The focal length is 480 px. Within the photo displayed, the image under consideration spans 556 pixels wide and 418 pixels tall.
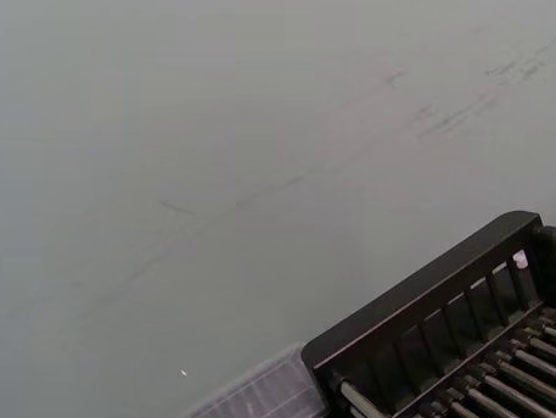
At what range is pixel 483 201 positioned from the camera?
0.524 meters

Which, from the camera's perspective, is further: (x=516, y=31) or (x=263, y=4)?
(x=516, y=31)

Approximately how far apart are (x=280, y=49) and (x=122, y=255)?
22.1 centimetres

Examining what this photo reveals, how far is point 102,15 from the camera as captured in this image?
14.00 inches

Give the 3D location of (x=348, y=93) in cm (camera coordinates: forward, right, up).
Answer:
(43.1, 6.4, 10.5)

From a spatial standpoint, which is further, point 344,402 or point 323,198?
point 323,198

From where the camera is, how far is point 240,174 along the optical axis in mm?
428

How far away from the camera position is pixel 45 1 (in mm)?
345

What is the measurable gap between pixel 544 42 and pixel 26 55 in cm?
49.1

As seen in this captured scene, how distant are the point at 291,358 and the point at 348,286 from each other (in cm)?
9.1

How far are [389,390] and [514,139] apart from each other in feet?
1.005

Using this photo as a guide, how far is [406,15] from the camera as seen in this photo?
16.65 inches

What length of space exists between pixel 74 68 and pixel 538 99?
1.518 ft

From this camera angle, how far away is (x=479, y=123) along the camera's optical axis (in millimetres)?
490

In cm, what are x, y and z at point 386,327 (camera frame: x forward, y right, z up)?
(37.6, 8.5, -9.2)

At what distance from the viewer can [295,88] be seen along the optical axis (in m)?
0.415

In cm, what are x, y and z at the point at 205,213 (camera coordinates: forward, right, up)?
(43.2, -6.3, -0.4)

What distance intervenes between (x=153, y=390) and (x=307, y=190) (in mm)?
240

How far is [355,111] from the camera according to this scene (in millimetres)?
440

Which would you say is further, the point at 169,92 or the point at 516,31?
the point at 516,31

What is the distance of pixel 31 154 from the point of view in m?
0.383
